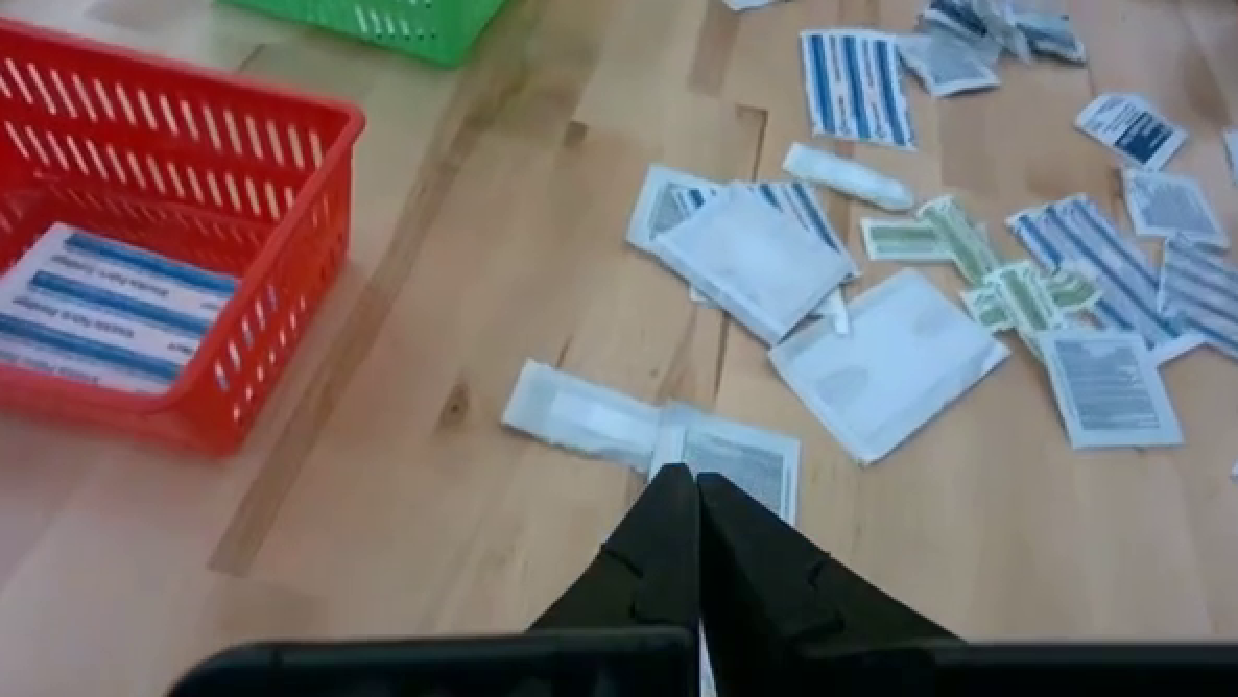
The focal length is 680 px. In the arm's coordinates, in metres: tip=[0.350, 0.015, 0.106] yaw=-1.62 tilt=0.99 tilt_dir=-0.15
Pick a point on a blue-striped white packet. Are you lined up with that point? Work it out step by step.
Blue-striped white packet: pixel (99, 311)
Where the gripper would land if lowered vertically: (624, 656)
Error right in the image ≈ -0.173 m
Error up in the image ≈ 0.096 m
Image right, in the arm's axes = (cos(yaw), sin(yaw)) = (cos(-1.62), sin(-1.62)) = (-0.049, -0.999)
Image up, in the arm's axes = (-sin(yaw), cos(yaw)) = (0.999, -0.049)
Move = error right · image right + error up · image up = -0.173 · (-0.049, -0.999) + 0.096 · (0.999, -0.049) = (0.104, 0.168) m
Target = tip + move = (0.350, 0.015) + (0.104, 0.168) = (0.454, 0.183) m
Length of the move = √(0.104² + 0.168²) = 0.198 m
Lined up (within 0.02 m)? 0.198 ≥ 0.02, so no
